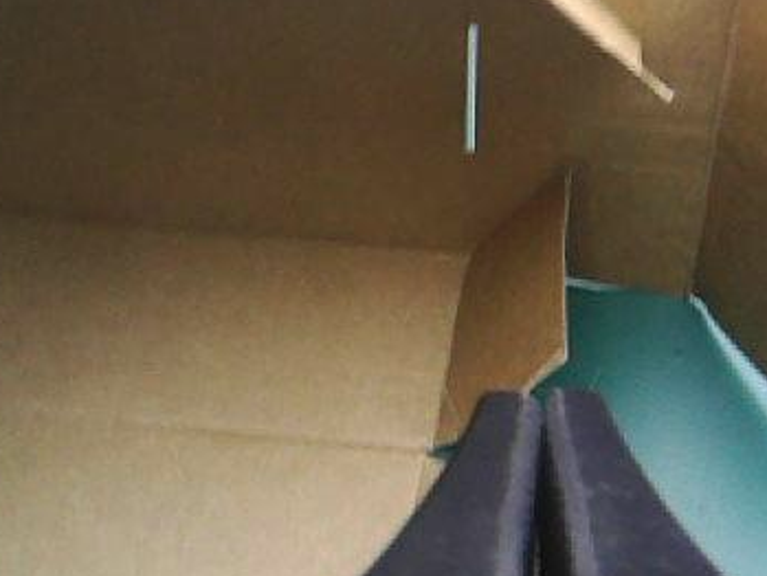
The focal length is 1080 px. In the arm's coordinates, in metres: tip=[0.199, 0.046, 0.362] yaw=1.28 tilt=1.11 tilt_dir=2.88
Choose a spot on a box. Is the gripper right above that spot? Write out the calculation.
Box: pixel (229, 159)
Going straight down, the gripper lands: below the picture
Error right in the picture: about -0.135 m
Error up in the picture: about 0.246 m
Picture right, in the arm's axes = (cos(yaw), sin(yaw)) = (cos(1.28), sin(1.28)) = (0.287, 0.958)
Picture up, in the arm's axes = (-sin(yaw), cos(yaw)) = (-0.958, 0.287)
Move = error right * picture right + error up * picture up = -0.135 * (0.287, 0.958) + 0.246 * (-0.958, 0.287) = (-0.274, -0.059) m
Goal = tip + move = (0.199, 0.046) + (-0.274, -0.059) = (-0.075, -0.013) m
Length of the move = sqrt((-0.274)^2 + (-0.059)^2) = 0.280 m
Lined up (within 0.02 m)? 0.280 >= 0.02, so no
